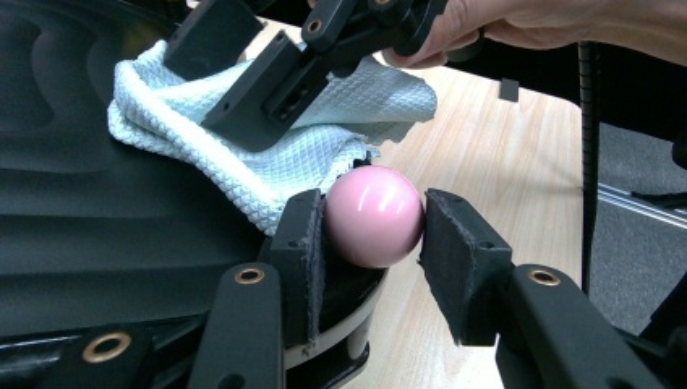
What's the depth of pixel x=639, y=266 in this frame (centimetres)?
103.6
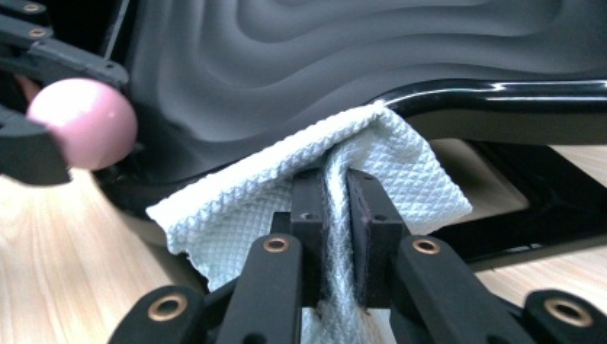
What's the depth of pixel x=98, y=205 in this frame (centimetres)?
28.3
